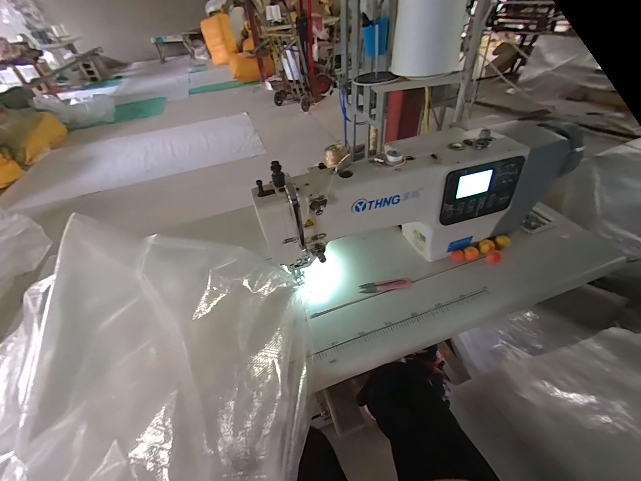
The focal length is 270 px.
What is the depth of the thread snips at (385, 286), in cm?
54.1
